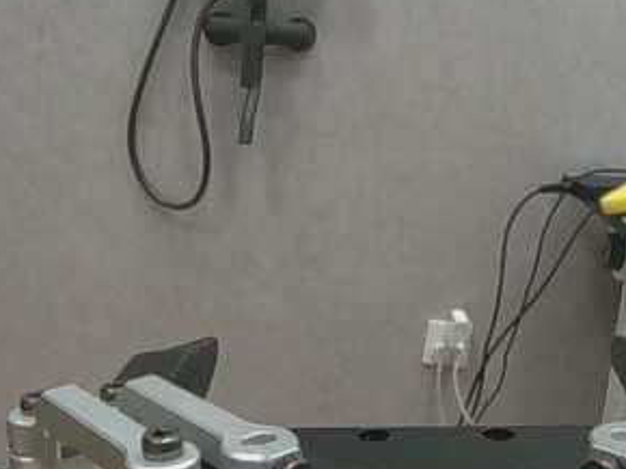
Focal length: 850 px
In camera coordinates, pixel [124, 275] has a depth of 163.6 cm.
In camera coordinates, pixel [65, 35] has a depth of 152.1 cm.
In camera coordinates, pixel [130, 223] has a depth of 160.9 cm.
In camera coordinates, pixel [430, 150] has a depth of 154.9 cm.
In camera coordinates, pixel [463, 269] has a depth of 160.6 cm.
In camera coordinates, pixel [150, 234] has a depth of 161.3 cm.
